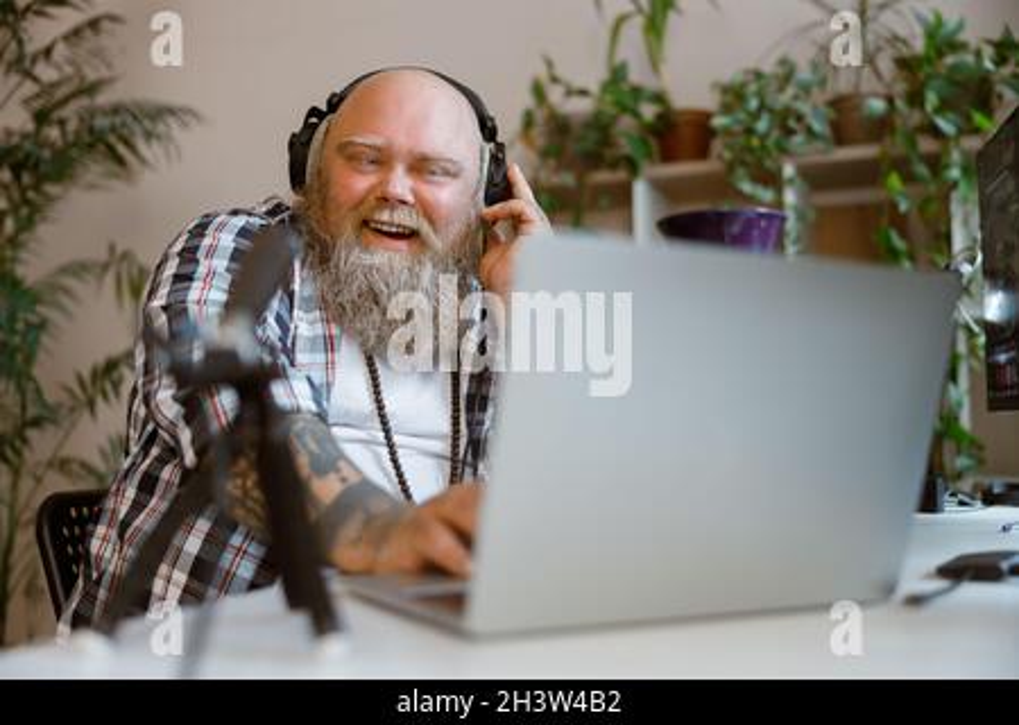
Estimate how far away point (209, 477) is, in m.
0.589
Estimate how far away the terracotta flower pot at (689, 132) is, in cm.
253.9
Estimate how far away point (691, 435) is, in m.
0.549
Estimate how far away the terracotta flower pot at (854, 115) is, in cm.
239.1
